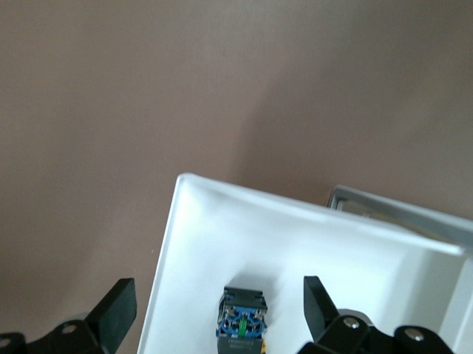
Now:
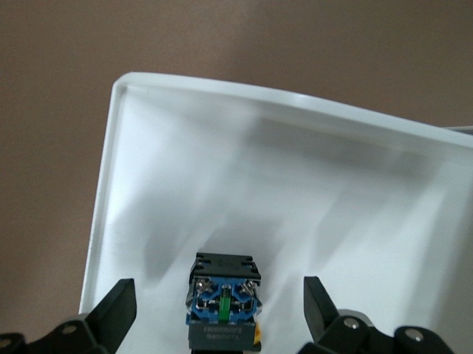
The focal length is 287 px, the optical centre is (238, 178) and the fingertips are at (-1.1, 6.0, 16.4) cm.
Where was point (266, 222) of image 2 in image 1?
[273, 269]
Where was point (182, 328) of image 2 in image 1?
[212, 339]
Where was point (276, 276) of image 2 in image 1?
[278, 307]
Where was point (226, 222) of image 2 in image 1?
[245, 268]
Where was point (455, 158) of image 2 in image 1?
[407, 236]
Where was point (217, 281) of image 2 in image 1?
[239, 309]
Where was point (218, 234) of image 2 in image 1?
[239, 276]
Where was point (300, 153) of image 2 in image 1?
[297, 226]
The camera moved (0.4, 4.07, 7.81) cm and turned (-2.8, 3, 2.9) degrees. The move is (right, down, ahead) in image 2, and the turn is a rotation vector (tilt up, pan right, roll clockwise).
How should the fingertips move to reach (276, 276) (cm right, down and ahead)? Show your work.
Match in image 1: (278, 307)
Lens distortion: small, but the point shifts too little to triangulate reliably
Depth by eye ≈ 17.3 cm
Right of the camera = (x - centre x) · depth / focal length = (276 - 238) · 17.3 / 287 = 2.3 cm
Down from the camera = (y - centre y) · depth / focal length = (276 - 178) · 17.3 / 287 = 5.9 cm
From the fingertips = (right, down, depth) - fingertips = (2.3, 5.9, 17.3) - (-1.1, 6.0, 16.4) = (3.4, -0.1, 0.9) cm
Is that point where the fingertips would close? maybe
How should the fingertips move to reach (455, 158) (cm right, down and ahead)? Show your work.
Match in image 1: (407, 236)
Lens distortion: small
Without the rotation = (407, 236) rotated by (2.8, -3, -2.9) degrees = (388, 212)
Disparity in x = 388 - 455 = -67 px
Pixels from centre = 388 - 238 = 150 px
Depth = (focal length · move right - pixels from centre · move ahead) / disparity = (287 · 0.4 - 150 · 7.81) / (-67) = (114.8 - 1171.5) / (-67) = -1056.7 / (-67) = 15.8 cm
Right of the camera ≈ 12.1 cm
Down from the camera ≈ -1.1 cm
From the fingertips = (right, down, depth) - fingertips = (12.1, -1.1, 15.8) - (-1.1, 6.0, 16.4) = (13.2, -7.1, -0.6) cm
Is that point where the fingertips would close? no
